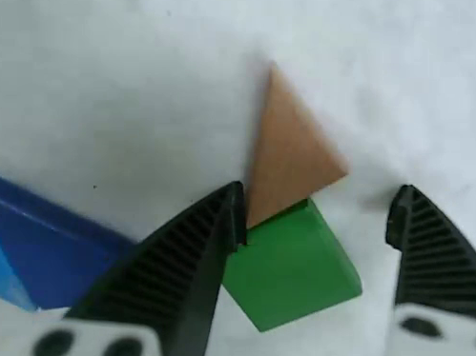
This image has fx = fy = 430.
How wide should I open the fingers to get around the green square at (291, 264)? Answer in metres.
0.036 metres

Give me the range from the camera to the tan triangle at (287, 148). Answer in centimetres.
11.2 centimetres

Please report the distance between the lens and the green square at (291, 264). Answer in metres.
0.124 metres

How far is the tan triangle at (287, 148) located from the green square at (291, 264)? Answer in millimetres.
36 millimetres

